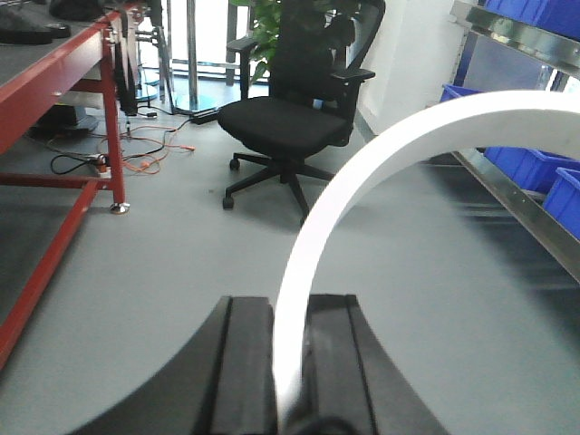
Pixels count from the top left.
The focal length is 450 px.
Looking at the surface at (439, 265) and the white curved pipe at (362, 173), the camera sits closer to the white curved pipe at (362, 173).
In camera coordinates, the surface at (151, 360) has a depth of 4.3 feet.
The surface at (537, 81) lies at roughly 8.4 feet from the camera.
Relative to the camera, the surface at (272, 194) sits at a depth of 7.1 feet.
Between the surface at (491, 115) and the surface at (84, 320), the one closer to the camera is the surface at (491, 115).
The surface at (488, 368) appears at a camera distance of 4.7 feet.
